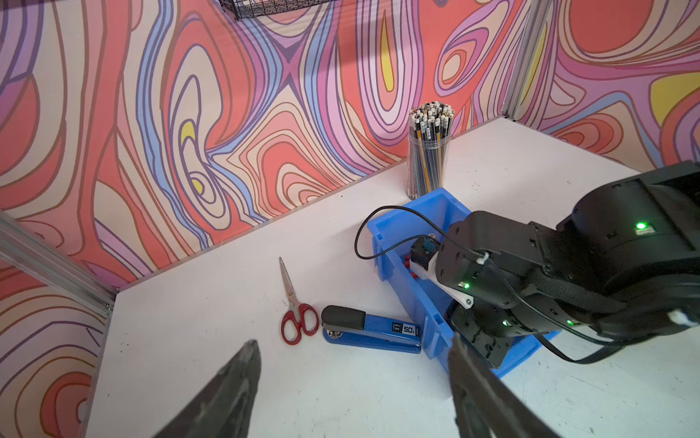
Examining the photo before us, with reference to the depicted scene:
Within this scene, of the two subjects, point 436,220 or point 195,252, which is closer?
point 436,220

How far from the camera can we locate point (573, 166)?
1.906 ft

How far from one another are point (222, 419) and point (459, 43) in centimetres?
77.6

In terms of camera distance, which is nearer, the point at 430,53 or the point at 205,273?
the point at 205,273

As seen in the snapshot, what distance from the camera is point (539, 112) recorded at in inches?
29.46

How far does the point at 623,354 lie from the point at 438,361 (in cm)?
24.1

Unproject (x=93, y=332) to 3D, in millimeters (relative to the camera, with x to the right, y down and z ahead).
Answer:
(-496, 210, 467)

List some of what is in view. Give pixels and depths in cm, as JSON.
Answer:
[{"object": "blue stapler", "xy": [372, 334], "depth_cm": 34.6}]

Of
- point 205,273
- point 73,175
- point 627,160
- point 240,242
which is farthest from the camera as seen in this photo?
point 627,160

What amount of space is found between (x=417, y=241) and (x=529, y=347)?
17.5cm

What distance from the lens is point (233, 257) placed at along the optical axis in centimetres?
53.7

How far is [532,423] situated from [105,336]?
0.659m

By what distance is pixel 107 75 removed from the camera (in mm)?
364

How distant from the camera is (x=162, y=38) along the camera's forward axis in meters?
0.372

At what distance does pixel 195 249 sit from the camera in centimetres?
57.6

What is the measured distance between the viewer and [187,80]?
412mm

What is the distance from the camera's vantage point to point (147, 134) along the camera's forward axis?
1.391 ft

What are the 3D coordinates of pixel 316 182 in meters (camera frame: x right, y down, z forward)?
(-0.092, -0.080, 0.639)
